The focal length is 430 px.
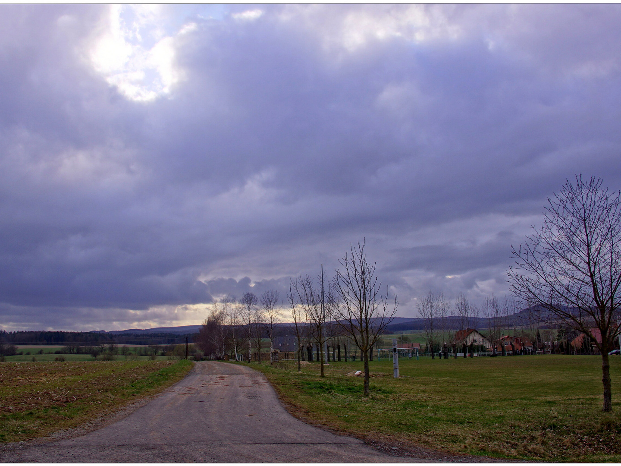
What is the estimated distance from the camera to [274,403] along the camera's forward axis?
15.3m

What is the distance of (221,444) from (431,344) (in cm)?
6854

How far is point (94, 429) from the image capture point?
34.5 feet

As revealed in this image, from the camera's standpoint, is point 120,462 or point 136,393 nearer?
point 120,462

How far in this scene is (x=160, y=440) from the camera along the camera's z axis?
927cm

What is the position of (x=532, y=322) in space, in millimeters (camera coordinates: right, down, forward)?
(7023, 2834, 13710)

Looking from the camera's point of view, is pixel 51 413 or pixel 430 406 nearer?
pixel 51 413

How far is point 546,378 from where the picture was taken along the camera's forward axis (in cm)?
2565

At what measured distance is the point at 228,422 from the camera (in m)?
11.6

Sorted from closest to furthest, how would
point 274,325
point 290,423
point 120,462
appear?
point 120,462 → point 290,423 → point 274,325

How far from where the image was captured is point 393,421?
11637 millimetres

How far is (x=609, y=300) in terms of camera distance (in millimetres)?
11004

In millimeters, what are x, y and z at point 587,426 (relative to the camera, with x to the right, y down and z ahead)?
(6464, 4524, 10094)

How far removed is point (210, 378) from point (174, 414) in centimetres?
1388

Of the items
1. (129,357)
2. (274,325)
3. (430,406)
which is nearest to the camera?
(430,406)

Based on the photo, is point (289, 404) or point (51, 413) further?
point (289, 404)

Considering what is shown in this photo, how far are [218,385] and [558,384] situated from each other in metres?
17.0

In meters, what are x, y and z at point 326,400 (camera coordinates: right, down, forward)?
(0.59, 6.27, 16.21)

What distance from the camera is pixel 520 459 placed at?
8251mm

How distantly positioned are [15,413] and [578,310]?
15.9 m

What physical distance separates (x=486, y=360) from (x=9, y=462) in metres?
60.5

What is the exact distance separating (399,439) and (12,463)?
24.5 ft

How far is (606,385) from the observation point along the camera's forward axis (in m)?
11.3
